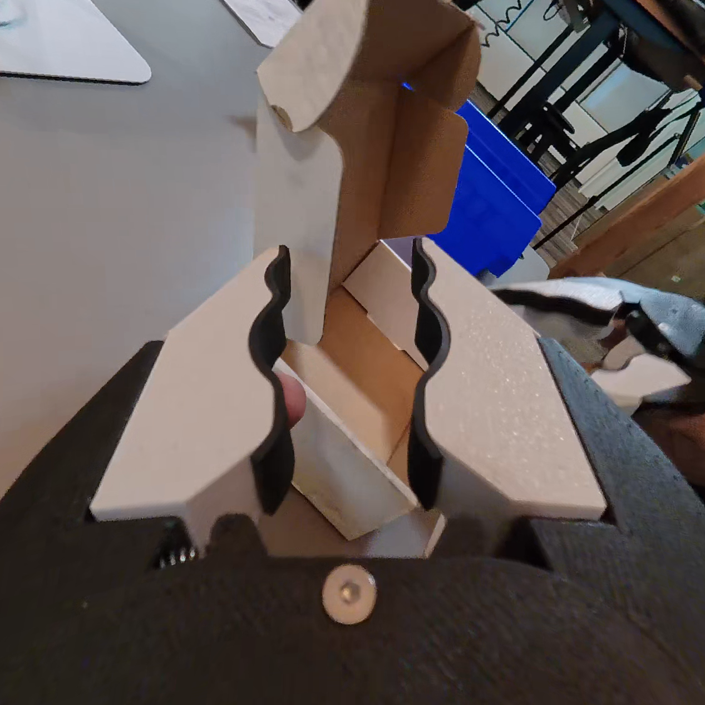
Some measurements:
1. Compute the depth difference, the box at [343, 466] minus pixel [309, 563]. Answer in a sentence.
The box at [343, 466] is farther by 5.8 inches.
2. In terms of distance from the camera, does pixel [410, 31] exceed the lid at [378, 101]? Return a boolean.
False
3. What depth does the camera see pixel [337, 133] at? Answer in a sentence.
It's 6.4 inches away.
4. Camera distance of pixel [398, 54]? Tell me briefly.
Maybe 6.6 inches.
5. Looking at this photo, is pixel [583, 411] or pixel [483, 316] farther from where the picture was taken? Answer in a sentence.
It's pixel [483, 316].
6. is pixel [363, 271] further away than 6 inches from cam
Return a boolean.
True
